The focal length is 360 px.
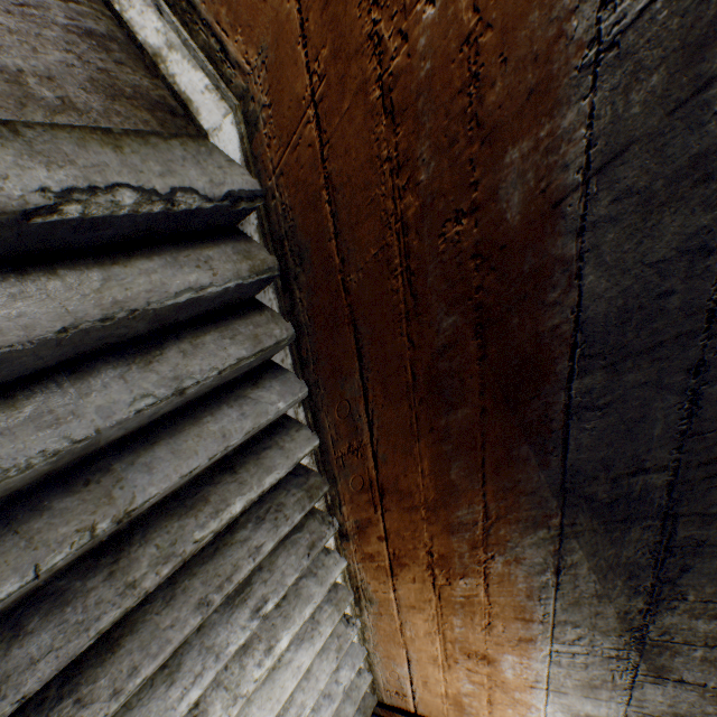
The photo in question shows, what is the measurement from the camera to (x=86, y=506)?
111 centimetres

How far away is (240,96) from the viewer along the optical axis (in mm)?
1360

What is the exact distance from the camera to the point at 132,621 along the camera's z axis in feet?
4.29

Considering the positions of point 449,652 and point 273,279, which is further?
point 449,652

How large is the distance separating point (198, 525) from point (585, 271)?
1.59 m

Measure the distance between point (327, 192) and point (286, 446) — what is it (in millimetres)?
1174

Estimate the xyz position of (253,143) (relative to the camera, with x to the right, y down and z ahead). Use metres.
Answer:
(-0.41, -0.84, 1.41)

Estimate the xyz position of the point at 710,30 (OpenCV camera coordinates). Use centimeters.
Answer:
(67, -63, 69)

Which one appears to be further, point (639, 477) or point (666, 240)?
point (639, 477)

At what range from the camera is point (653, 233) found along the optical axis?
2.77 feet

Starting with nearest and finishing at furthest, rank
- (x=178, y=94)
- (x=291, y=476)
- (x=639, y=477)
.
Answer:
(x=639, y=477) < (x=178, y=94) < (x=291, y=476)

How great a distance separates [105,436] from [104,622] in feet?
1.97

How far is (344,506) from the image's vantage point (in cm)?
204

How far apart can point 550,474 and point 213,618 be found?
61.0 inches

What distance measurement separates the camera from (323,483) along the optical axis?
2.01 metres

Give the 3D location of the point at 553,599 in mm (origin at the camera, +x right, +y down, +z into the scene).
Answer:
(785, 969, 1439)

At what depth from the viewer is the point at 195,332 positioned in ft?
4.56

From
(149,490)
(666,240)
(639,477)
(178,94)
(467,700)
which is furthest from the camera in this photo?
(467,700)

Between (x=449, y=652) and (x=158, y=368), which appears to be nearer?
(x=158, y=368)

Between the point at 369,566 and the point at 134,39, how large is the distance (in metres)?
2.78

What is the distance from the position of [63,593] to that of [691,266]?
1.96m

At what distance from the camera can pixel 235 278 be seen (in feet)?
4.64

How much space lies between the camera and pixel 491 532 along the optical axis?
149 centimetres
